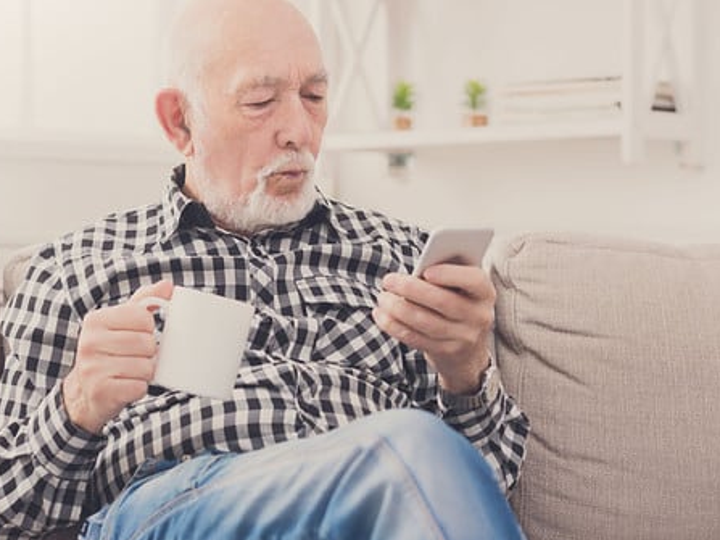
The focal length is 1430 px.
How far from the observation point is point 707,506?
179cm

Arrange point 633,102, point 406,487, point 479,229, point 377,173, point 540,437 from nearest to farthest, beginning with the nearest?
point 406,487
point 479,229
point 540,437
point 633,102
point 377,173

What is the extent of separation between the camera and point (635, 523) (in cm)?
179

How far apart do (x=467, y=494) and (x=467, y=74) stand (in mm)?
2303

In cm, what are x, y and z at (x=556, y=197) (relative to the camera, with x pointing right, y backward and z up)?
(44, -326, 16)

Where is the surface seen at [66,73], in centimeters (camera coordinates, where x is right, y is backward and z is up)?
(-69, -334, 46)

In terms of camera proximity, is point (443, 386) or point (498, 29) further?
point (498, 29)

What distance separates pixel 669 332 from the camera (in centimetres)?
185

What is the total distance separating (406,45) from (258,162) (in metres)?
1.74

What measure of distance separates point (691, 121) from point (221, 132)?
1448 millimetres

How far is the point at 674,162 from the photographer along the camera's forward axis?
3.09 metres

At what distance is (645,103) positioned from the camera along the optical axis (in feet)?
9.61

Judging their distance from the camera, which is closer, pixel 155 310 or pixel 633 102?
pixel 155 310

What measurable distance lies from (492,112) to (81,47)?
3.21ft

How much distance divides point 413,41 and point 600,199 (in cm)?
65

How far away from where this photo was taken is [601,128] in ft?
9.66

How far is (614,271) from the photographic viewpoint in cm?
190

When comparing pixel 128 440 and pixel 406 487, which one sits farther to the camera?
pixel 128 440

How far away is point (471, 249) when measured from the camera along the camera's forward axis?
147 centimetres

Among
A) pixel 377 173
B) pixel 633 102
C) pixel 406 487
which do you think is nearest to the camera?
pixel 406 487

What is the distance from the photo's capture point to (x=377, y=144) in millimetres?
3286

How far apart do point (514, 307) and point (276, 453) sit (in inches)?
25.4

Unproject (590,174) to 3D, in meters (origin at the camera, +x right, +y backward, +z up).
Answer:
(0.51, -3.20, 0.21)
